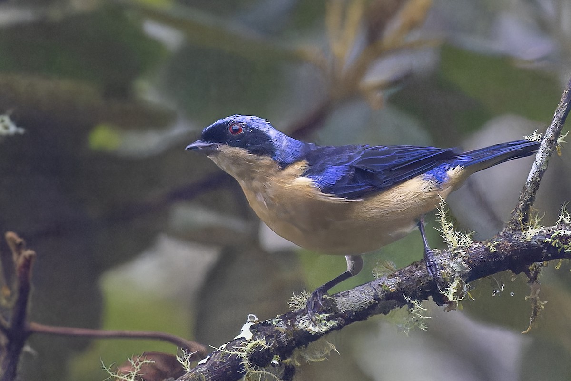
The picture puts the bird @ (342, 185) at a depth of 23.0 centimetres.
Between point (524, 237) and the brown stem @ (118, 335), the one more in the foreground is point (524, 237).
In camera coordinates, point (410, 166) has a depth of 23.5 centimetres.
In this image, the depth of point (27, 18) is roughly 29.7 centimetres.
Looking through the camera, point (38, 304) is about 27.9 centimetres away.
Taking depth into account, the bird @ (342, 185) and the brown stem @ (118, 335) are 12.2 centimetres apart.
